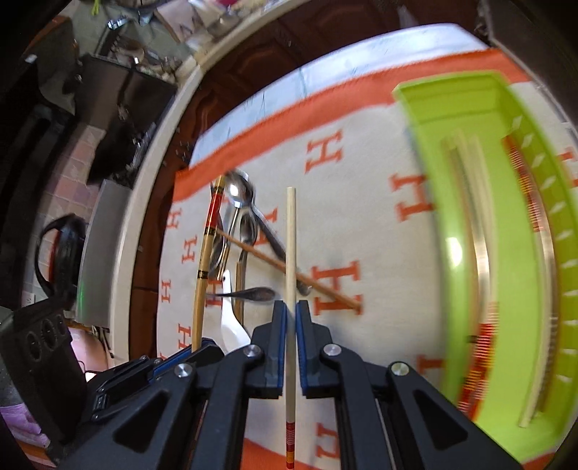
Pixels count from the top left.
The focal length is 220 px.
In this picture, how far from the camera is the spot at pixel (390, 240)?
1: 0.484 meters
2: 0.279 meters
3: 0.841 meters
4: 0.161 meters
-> 4
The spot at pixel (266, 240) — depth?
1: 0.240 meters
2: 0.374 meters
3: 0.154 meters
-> 1
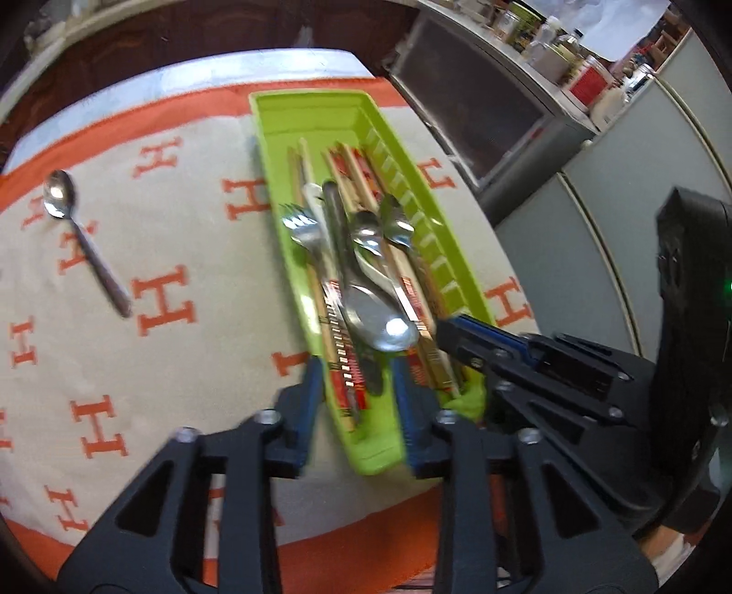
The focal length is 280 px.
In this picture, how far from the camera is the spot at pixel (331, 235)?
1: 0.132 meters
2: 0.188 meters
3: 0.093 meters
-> 2
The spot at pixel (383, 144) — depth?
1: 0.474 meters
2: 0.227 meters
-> 2
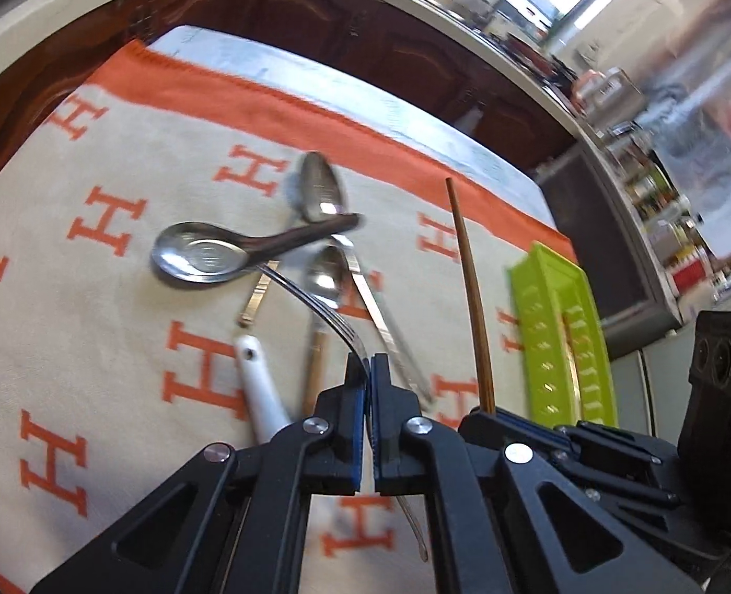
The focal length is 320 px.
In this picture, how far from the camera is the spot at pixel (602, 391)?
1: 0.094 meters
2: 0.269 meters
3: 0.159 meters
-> 2
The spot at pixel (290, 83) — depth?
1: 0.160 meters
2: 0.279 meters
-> 2
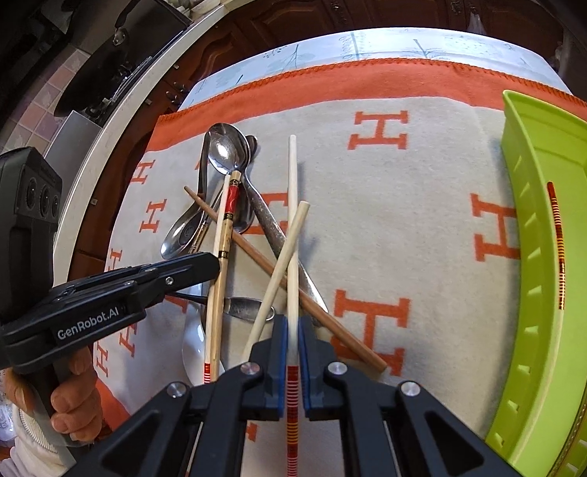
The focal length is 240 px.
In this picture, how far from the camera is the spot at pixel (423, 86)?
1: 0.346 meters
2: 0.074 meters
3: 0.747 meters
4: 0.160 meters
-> 4
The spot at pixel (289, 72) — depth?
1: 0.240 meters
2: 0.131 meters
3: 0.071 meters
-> 1
